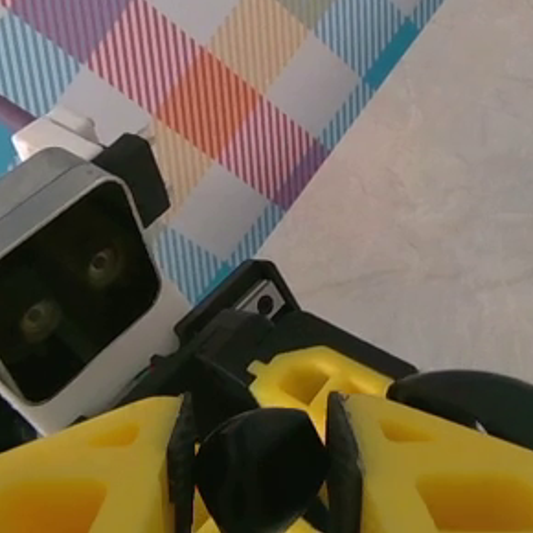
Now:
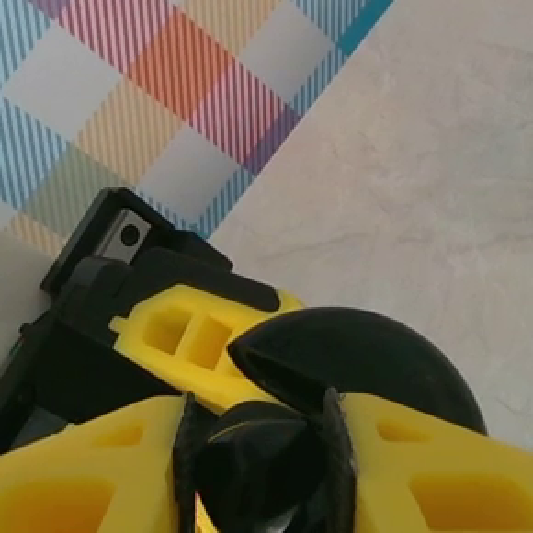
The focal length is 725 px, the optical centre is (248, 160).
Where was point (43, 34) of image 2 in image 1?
[73, 78]
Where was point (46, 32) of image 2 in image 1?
[76, 76]
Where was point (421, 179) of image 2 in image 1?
[449, 214]
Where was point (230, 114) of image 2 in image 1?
[259, 151]
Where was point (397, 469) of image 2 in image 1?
on the gripper
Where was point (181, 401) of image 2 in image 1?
on the gripper
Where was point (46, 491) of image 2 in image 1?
on the gripper
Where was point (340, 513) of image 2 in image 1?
on the gripper
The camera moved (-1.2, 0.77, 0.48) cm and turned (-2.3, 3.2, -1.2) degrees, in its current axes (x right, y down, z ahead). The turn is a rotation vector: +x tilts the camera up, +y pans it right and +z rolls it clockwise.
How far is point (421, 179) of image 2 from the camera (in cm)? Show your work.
Same point in image 1: (449, 214)
Lens distortion: small
Without the rotation = (449, 214) rotated by (2.3, -3.2, 1.2) degrees = (405, 188)
Parallax in x = 405 - 421 = -16 px
Pixels from centre = 405 - 248 = 157 px
Depth = (focal length · move right - pixels from centre · move ahead) / parallax = (725 · (-1.2) - 157 · 0.48) / (-16) = (-870 - 75.36) / (-16) = -945.36 / (-16) = 59.1 cm
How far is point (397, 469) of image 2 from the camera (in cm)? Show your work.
Same point in image 1: it moves with the camera, so can't triangulate
Depth by eye ≈ 6.9 cm
